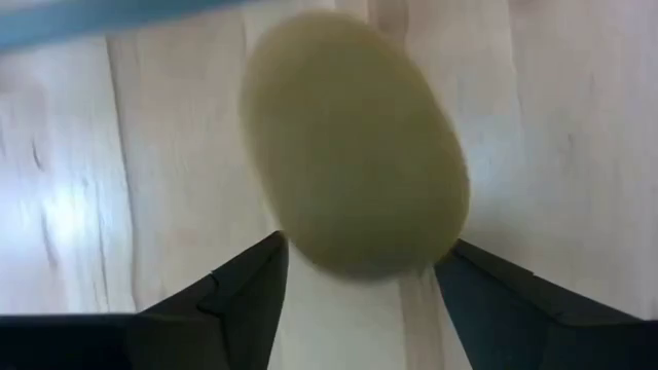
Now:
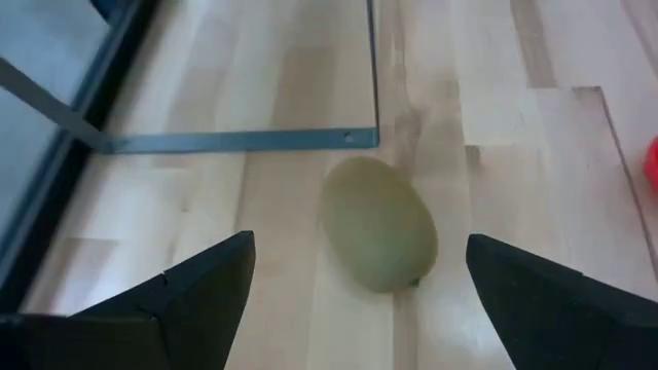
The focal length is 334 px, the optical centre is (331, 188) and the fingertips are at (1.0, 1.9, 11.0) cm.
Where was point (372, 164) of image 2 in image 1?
[334, 29]
